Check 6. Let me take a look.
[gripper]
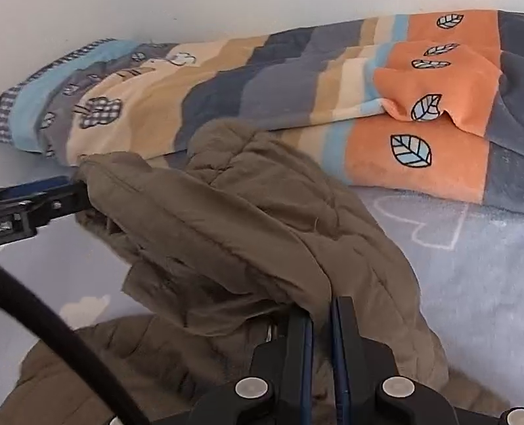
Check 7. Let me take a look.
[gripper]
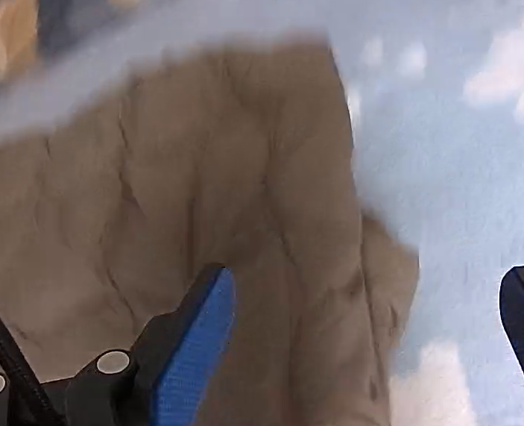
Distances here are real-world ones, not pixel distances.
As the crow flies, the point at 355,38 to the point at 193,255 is 31 centimeters.
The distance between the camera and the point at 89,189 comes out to 28 centimeters.
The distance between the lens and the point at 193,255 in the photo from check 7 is 23 centimeters.
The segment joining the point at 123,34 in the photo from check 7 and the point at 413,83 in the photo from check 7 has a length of 56 centimeters.
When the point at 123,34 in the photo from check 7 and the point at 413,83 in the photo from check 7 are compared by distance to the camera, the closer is the point at 413,83 in the photo from check 7.
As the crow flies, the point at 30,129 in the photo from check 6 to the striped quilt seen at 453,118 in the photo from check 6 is 78 centimeters.
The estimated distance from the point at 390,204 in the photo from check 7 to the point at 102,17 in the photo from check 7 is 65 centimeters.
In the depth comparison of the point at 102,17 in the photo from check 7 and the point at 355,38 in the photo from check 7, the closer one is the point at 355,38 in the photo from check 7.
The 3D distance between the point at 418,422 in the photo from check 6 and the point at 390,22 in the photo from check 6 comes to 78 centimeters.
